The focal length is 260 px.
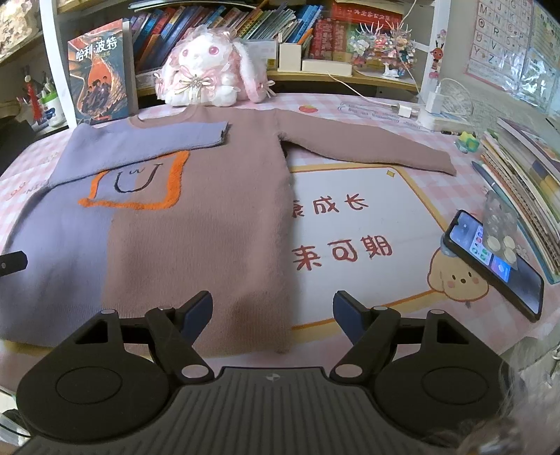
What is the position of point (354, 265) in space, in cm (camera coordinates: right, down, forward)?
(7.3, 2.9, 22.3)

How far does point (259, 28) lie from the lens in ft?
1.591

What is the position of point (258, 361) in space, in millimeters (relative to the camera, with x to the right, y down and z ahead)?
(-9, 90, 167)

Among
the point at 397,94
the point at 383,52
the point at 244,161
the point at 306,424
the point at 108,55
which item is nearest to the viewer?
the point at 306,424

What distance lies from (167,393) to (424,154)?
448mm

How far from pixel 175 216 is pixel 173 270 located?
67 millimetres

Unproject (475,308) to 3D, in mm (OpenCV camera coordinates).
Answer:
(195, 72, 186)

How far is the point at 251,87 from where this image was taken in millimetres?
442

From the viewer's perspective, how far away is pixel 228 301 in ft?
0.632

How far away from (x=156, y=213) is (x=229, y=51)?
35.3 centimetres

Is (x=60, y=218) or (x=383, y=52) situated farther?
(x=383, y=52)

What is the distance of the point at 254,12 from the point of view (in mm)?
454

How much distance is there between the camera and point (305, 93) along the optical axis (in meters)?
0.535

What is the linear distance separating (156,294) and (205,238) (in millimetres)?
68

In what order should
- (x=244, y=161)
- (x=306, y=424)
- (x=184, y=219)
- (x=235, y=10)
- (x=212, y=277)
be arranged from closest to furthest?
1. (x=306, y=424)
2. (x=212, y=277)
3. (x=184, y=219)
4. (x=244, y=161)
5. (x=235, y=10)

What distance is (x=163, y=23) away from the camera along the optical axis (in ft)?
1.415

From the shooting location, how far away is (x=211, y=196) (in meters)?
0.274

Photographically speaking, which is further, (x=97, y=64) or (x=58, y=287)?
(x=97, y=64)

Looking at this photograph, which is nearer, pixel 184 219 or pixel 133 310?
pixel 133 310

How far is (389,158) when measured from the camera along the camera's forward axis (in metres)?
0.344

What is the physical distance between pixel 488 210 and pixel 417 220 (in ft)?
0.392

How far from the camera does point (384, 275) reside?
0.215 metres

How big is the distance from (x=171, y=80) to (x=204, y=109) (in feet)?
0.409
